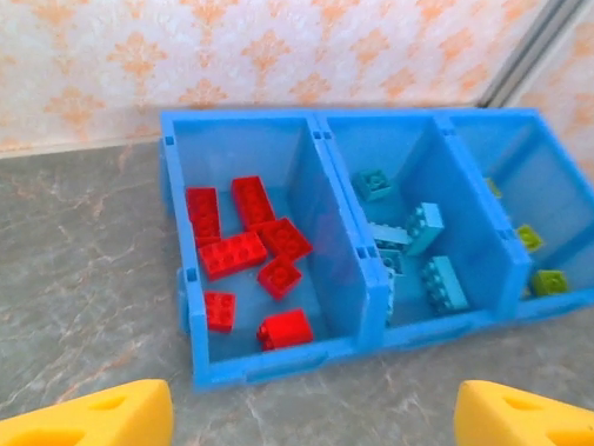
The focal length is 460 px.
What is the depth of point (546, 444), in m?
0.066
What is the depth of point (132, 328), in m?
0.423
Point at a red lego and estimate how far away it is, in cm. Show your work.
Pixel: (235, 253)
Opposite edges: (227, 238), (239, 271)
Size in the image = sqrt((239 - 227)^2 + (271 - 238)^2) = 35 px
True size: about 3.6 cm
Distance = focal length * true size / size in the image = 460 * 3.6 / 35 = 47.3 cm
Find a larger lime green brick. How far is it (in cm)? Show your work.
Pixel: (549, 283)
Opposite edges: (532, 284), (565, 280)
Size in the image = sqrt((565 - 532)^2 + (284 - 280)^2) = 33 px
True size: about 4.0 cm
Distance = focal length * true size / size in the image = 460 * 4.0 / 33 = 55.8 cm
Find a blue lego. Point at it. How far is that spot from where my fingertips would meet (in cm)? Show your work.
Where the fingertips would meet: at (313, 401), depth: about 9.4 cm
Blue lego: at (424, 223), depth: about 49.5 cm
Forward = object depth - fingertip depth = 49.5 - 9.4 = 40.1 cm
Right of the fingertips: about 12.4 cm
Down from the fingertips: about -4.3 cm
Distance = sqrt(forward^2 + right^2 + down^2) = sqrt(40.1^2 + 12.4^2 + (-4.3)^2) = 42.2 cm
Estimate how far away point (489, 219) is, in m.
0.453
